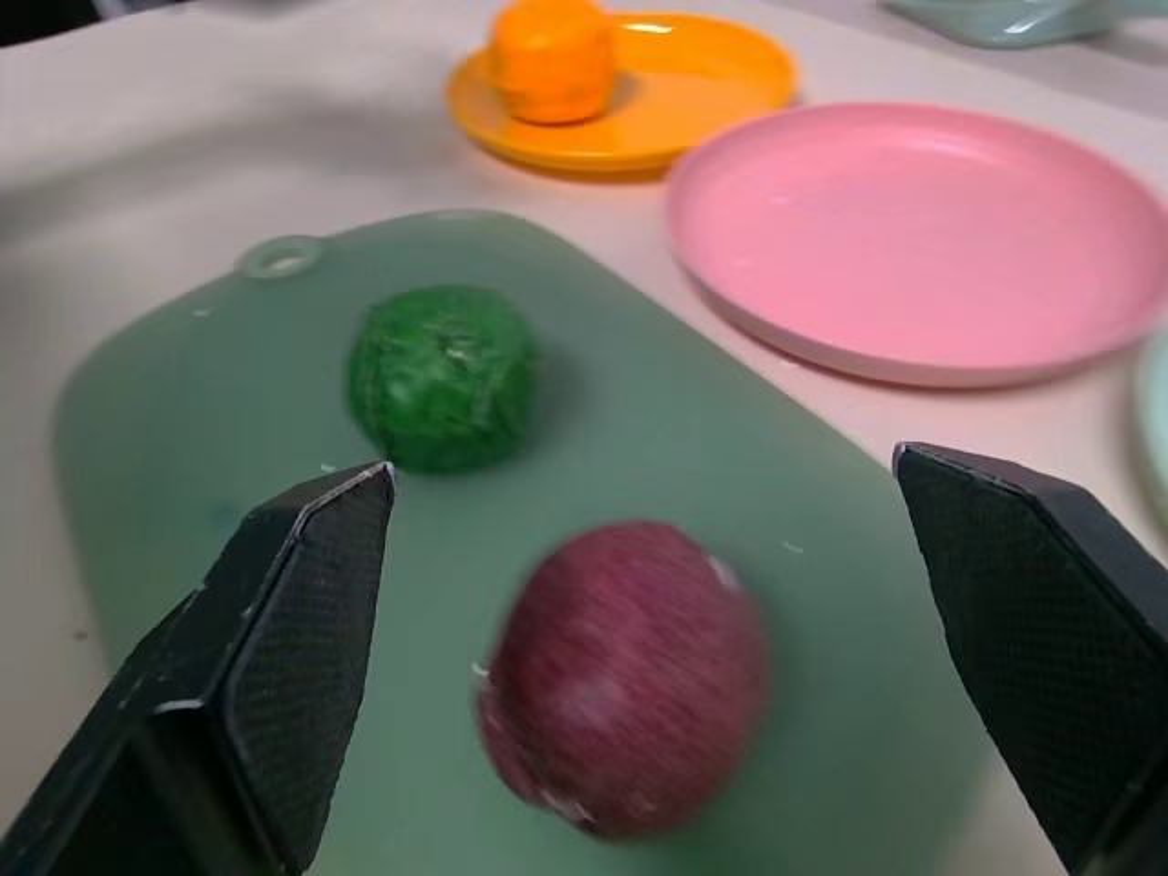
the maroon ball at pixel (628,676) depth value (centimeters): 13
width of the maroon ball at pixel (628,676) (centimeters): 5
